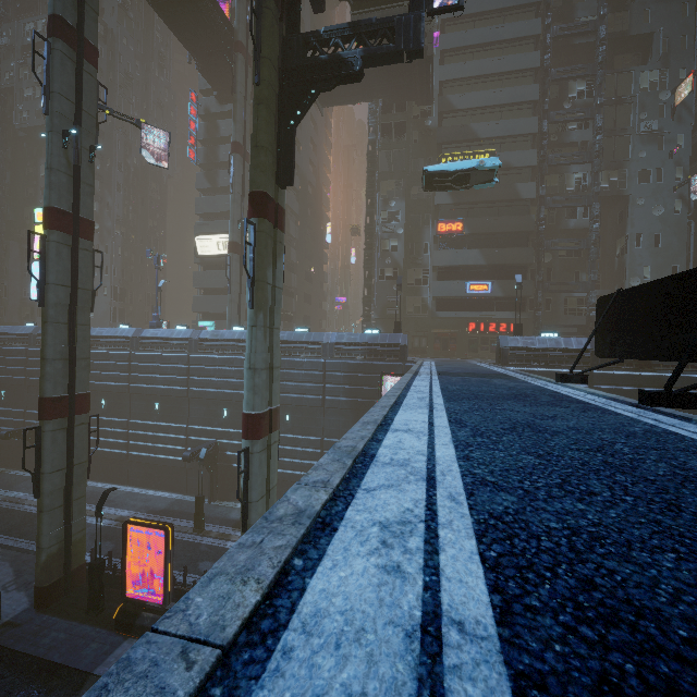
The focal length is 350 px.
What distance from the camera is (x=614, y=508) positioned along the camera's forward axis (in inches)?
85.3

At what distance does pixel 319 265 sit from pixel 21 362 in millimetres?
35739

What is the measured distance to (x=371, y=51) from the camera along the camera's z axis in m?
14.1

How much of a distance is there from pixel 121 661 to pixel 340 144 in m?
84.5

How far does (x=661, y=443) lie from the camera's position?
3773 millimetres

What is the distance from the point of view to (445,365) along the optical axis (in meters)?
20.2

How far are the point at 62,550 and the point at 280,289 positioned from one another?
16.9 m

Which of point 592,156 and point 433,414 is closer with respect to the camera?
point 433,414

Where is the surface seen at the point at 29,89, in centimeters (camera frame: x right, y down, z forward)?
(-4416, -3586, 4831)

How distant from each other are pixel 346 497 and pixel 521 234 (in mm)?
36339

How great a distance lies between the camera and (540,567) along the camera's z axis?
1544 mm

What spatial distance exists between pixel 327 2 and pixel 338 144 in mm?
23379

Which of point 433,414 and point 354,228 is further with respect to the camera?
point 354,228

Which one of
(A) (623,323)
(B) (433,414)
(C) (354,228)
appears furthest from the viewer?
(C) (354,228)

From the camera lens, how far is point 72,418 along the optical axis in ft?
57.2

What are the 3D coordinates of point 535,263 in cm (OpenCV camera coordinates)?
(1799, -823, 3356)

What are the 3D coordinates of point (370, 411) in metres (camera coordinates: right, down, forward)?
(0.32, 0.91, 5.07)

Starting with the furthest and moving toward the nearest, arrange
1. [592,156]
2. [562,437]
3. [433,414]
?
1. [592,156]
2. [433,414]
3. [562,437]

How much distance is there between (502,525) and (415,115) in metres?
44.7

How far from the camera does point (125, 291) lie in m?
51.5

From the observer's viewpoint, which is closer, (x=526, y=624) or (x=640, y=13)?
(x=526, y=624)

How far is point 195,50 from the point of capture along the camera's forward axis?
3375cm

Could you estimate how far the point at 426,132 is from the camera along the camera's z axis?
36844 mm
